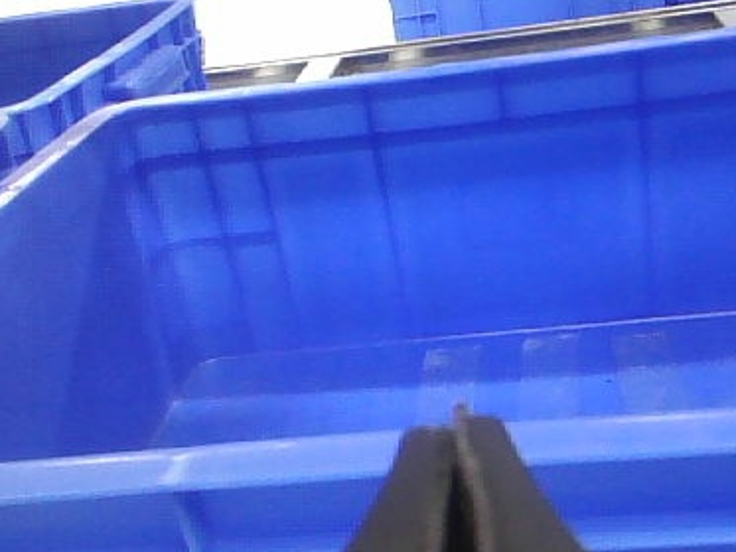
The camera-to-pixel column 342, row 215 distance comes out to 53 cm.
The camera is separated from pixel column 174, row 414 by 54 cm.
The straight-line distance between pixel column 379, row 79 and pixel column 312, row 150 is 5 cm.
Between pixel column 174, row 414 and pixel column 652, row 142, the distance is 29 cm.
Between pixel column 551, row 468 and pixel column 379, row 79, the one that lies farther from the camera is pixel column 379, row 79.
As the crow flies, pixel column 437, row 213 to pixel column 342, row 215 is 5 cm.
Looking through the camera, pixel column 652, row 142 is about 49 cm away.
